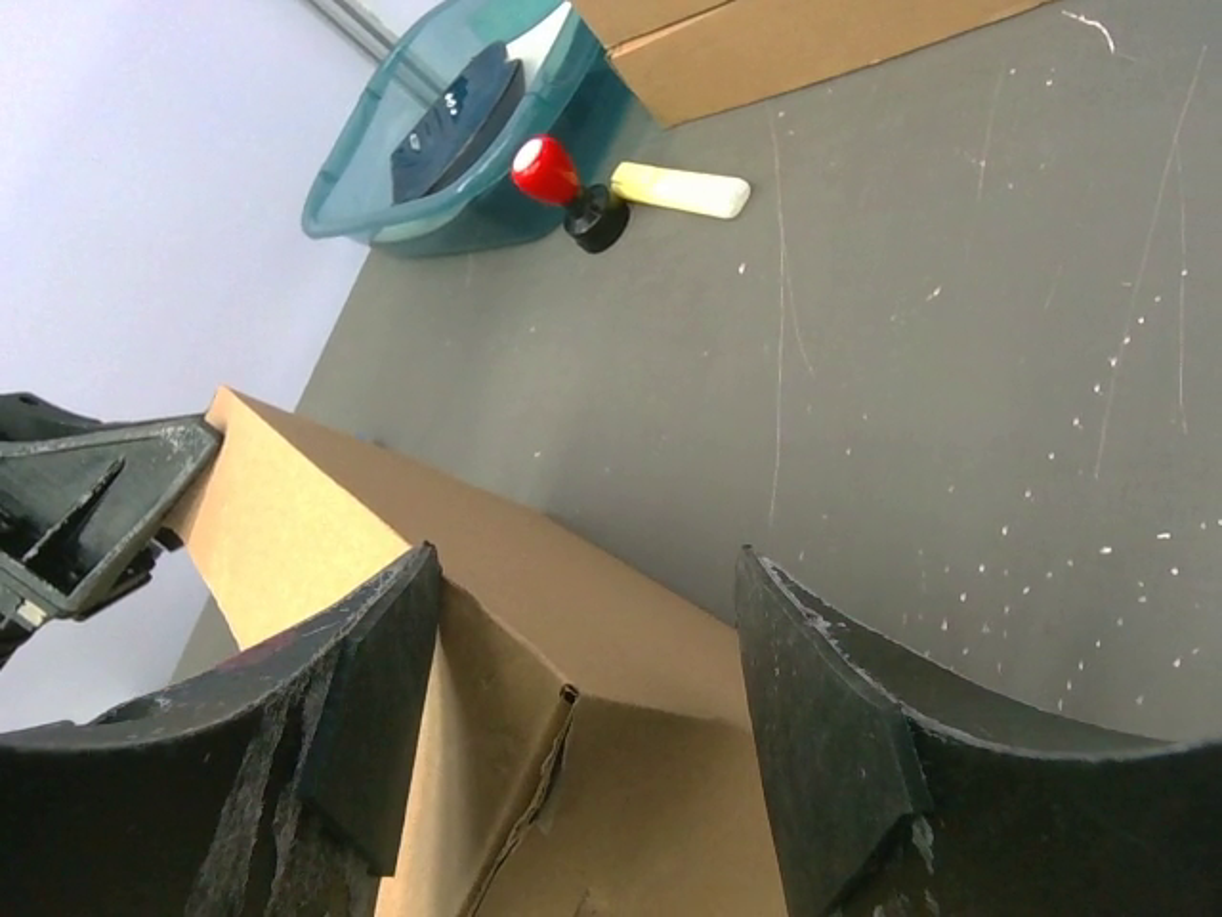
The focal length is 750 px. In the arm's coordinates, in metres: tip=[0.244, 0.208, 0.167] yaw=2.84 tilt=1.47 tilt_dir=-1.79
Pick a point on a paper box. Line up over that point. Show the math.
Paper box: pixel (587, 782)
Spot straight below the gripper: (902, 721)
Error right in the picture ≈ -0.001 m
Error up in the picture ≈ -0.041 m
Picture right, in the arm's axes = (cos(yaw), sin(yaw)) = (cos(2.84), sin(2.84)) = (-0.955, 0.297)
Picture up, in the arm's axes = (-sin(yaw), cos(yaw)) = (-0.297, -0.955)
Move = error right × picture right + error up × picture up = -0.001 × (-0.955, 0.297) + (-0.041) × (-0.297, -0.955) = (0.013, 0.039) m
Target = tip + move = (0.244, 0.208) + (0.013, 0.039) = (0.257, 0.247) m
Distance to move = √(0.013² + 0.039²) = 0.041 m
Lined up to begin with (within 0.02 m)? 0.041 ≥ 0.02, so no
